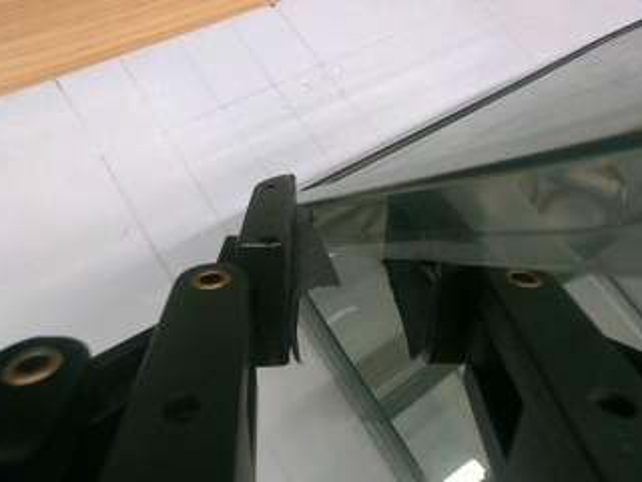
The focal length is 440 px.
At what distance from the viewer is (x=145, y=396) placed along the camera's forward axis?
5.5cm

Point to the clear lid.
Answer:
(536, 151)

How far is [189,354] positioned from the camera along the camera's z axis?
0.062m

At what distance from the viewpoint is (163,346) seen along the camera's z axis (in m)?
0.064

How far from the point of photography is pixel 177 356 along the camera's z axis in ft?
0.202

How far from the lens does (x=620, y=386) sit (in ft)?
0.184

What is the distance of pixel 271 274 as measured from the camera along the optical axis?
8.9 centimetres

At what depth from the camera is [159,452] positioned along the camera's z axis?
0.048 meters
